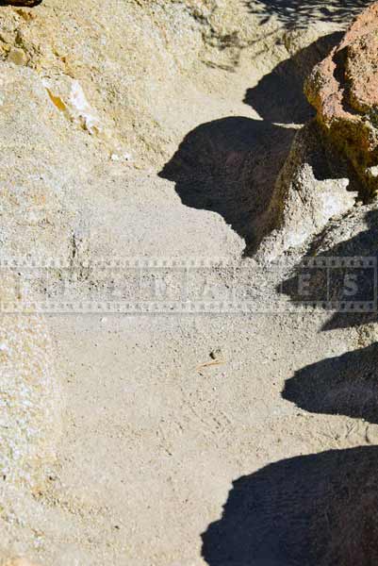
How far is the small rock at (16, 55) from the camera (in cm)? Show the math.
Edges: (6, 58), (27, 58)
Actual size ≈ 25.5 cm
Size in the image = 27 - 6 = 21 px
Focal length ≈ 780 px
Distance from the camera = focal length · actual size / size in the image = 780 · 25.5 / 21 = 947.1 cm
